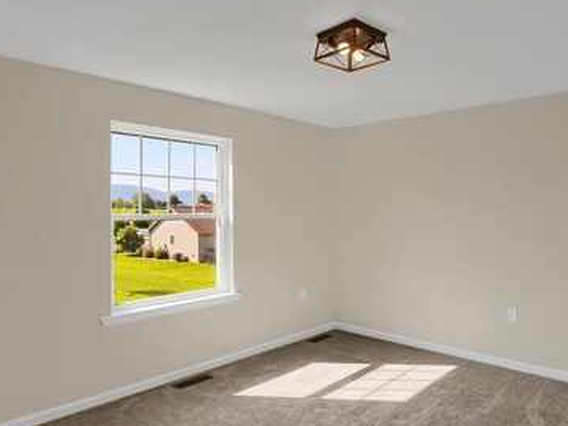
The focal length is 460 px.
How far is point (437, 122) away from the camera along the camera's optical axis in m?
4.48

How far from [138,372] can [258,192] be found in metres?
1.95

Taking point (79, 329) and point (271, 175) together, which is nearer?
point (79, 329)

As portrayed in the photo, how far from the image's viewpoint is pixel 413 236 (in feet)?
15.4

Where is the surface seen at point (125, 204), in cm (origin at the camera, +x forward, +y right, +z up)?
(378, -125, 7)

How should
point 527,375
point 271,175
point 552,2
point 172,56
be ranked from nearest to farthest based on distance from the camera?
point 552,2, point 172,56, point 527,375, point 271,175

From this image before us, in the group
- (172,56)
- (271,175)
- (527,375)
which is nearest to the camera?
(172,56)

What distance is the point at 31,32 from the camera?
2.67 m

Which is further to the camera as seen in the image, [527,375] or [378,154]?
[378,154]

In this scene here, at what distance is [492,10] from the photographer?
7.27 feet

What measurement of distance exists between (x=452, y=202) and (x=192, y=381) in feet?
9.42

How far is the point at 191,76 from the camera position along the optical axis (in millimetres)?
3417

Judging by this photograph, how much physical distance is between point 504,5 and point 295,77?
1573mm

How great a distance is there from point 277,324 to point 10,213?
2649 millimetres

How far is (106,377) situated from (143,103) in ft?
6.95

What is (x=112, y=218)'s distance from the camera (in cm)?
364

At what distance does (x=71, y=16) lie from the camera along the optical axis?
2441 mm

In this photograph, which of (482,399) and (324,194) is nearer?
(482,399)

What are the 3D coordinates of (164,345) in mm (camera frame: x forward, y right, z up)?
(3845, -975, -1091)

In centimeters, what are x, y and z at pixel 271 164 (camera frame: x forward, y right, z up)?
(475, -12, 49)

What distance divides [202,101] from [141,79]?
70 cm

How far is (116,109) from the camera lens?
362cm

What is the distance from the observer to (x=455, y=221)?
4.36 metres
